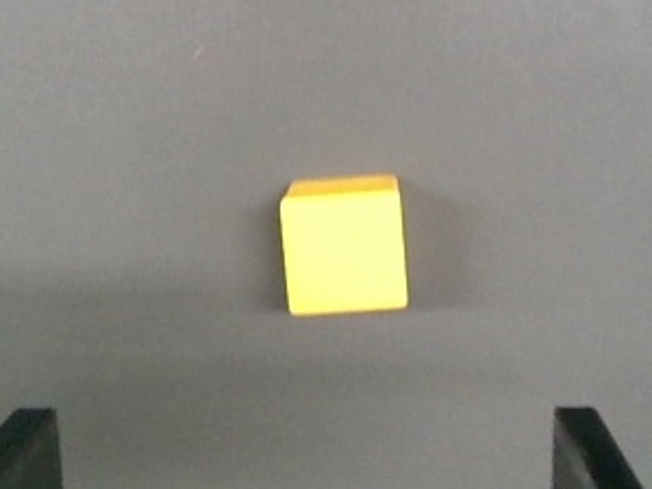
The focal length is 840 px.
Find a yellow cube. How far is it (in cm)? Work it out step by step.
Location: (342, 222)
Opposite edges: (282, 249), (404, 241)
Size in pixels = √((404 − 282)² + (249 − 241)²) = 122 px
Real size ≈ 5.1 cm
Distance from the camera = focal length × real size / size in pixels = 840 × 5.1 / 122 = 35.1 cm
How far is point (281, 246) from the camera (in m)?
0.403
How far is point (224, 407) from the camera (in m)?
0.410
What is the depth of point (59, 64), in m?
0.398
